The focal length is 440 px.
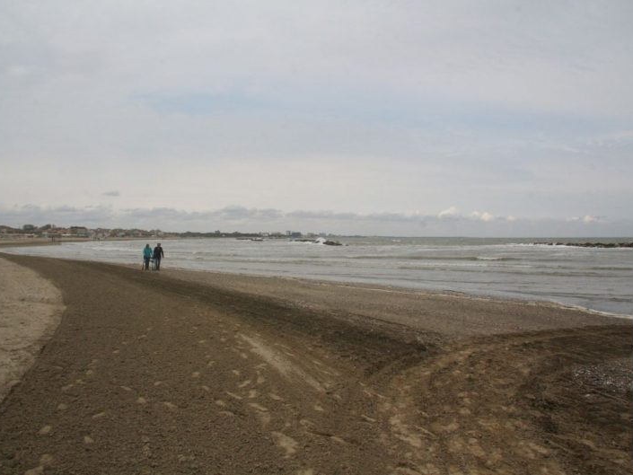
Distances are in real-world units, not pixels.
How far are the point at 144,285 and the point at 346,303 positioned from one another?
8262mm

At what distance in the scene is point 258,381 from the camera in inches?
242

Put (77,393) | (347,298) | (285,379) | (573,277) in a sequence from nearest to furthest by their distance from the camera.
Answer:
(77,393)
(285,379)
(347,298)
(573,277)

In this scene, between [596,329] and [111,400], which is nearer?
[111,400]

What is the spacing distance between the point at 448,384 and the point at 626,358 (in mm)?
4183

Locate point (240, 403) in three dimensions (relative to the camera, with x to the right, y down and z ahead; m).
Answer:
(-0.94, 2.03, 5.31)

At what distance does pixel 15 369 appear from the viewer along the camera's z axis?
237 inches

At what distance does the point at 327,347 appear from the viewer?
8.40 metres

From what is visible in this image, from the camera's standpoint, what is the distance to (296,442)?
444 cm

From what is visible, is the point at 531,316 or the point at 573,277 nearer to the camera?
the point at 531,316

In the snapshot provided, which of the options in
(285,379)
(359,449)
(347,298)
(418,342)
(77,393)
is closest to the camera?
(359,449)

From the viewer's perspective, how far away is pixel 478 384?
21.5 feet

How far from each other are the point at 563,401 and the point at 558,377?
3.74 ft

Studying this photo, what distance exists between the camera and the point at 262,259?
4435 cm

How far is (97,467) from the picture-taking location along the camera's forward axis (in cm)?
373

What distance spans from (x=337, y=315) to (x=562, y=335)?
209 inches

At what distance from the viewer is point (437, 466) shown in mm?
4129

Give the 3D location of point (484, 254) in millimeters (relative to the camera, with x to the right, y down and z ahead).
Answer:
(19604, 2022, 51650)

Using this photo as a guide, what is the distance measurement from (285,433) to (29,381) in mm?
3575

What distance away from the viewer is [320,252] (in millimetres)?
58762

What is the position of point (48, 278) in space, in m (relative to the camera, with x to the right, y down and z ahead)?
(-11.48, 1.78, 18.36)

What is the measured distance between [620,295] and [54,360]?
19.0 metres

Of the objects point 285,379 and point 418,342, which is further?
point 418,342
